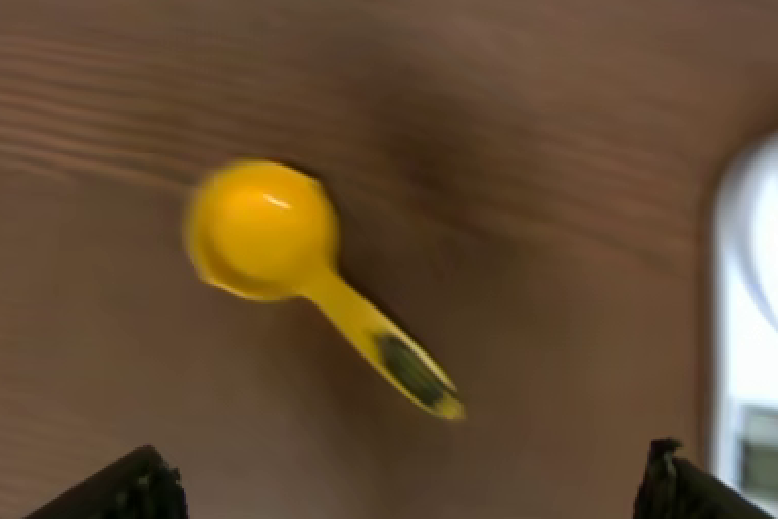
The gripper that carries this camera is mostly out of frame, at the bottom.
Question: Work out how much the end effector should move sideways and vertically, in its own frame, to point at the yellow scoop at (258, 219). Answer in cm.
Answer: Aligning the claw with the yellow scoop at (258, 219) in the gripper's frame takes 7.4 cm left and 4.8 cm down.

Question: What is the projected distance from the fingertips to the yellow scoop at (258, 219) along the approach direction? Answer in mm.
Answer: Only counting the approach direction, the yellow scoop at (258, 219) is forward of the fingertip plane by 217 mm.

